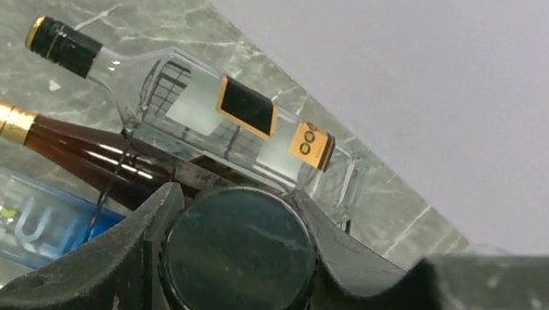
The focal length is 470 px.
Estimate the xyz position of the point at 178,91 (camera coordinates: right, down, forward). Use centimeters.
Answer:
(-6.9, -4.5, 33.3)

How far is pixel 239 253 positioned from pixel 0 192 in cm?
30.4

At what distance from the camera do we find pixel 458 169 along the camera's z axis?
652 millimetres

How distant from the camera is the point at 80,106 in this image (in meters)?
0.485

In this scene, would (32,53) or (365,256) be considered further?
(32,53)

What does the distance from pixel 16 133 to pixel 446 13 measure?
1.527 ft

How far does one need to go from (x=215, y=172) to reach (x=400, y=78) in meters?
0.344

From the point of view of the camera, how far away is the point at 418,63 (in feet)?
1.938

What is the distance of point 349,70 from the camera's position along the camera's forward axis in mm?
636

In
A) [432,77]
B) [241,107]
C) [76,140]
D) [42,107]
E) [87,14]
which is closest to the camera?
[241,107]

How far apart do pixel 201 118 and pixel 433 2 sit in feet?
1.124

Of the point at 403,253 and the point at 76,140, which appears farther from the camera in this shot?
the point at 403,253

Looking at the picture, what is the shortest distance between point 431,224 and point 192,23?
436 millimetres

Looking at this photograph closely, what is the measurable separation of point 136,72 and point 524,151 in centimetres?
49.0

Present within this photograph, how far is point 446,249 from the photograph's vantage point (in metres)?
0.670

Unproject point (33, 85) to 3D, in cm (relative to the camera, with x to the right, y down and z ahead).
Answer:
(-24.8, -7.2, 46.9)

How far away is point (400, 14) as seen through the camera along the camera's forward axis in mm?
565

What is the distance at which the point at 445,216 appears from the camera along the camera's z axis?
2.303 ft

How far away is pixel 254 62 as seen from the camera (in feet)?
2.135

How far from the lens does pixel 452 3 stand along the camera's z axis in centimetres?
53.2

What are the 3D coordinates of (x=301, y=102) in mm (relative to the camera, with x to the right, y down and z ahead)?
(36, -74, 661)

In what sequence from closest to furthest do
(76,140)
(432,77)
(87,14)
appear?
(76,140)
(87,14)
(432,77)

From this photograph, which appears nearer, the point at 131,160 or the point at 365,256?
the point at 365,256
